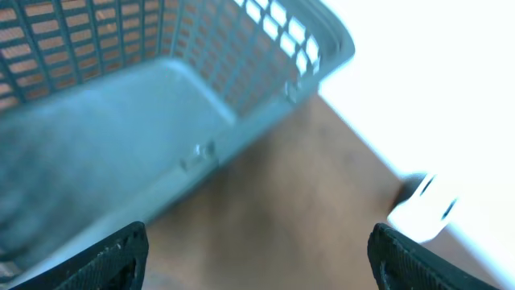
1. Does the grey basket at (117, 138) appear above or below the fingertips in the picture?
Above.
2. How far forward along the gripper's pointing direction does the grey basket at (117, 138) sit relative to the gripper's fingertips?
29.7 centimeters.
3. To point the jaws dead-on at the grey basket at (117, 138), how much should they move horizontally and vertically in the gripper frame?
Left: 22.1 centimeters and down: 9.5 centimeters.
